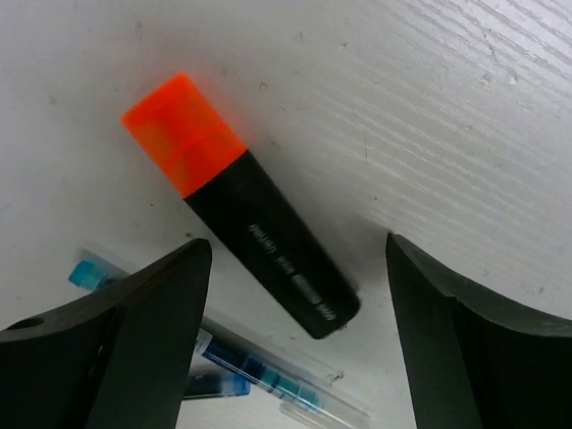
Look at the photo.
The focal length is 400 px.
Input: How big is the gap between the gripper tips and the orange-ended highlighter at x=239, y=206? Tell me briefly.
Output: 0.029 meters in a straight line.
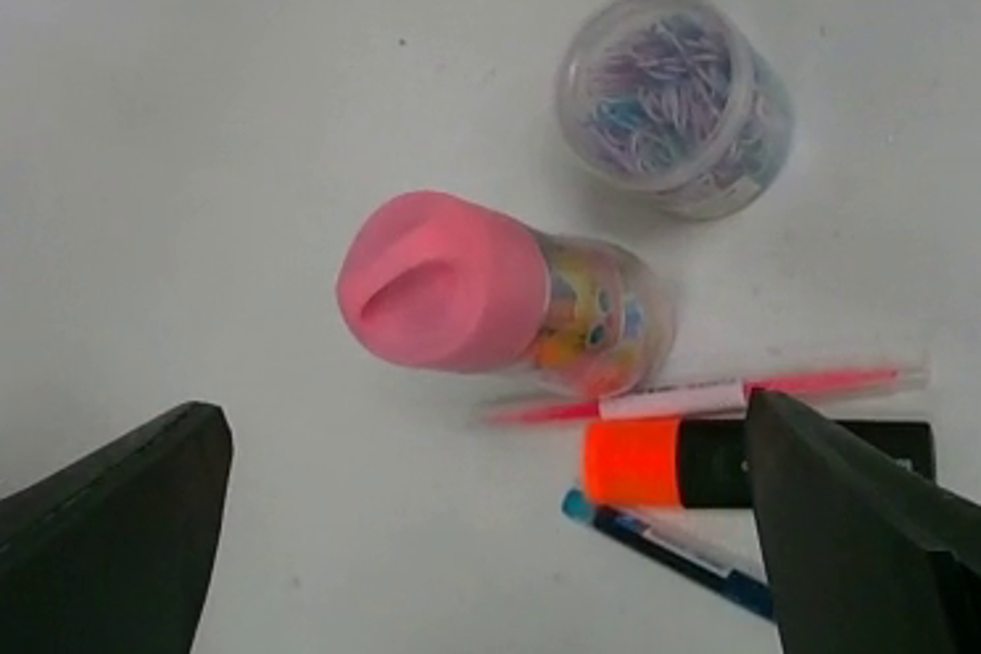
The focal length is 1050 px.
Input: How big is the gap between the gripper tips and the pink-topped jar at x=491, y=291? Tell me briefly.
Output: 0.088 meters in a straight line.
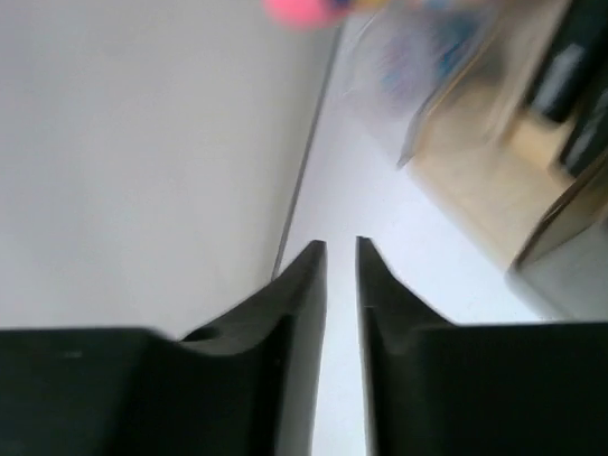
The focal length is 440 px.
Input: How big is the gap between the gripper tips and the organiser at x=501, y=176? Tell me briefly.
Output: 0.162 meters in a straight line.
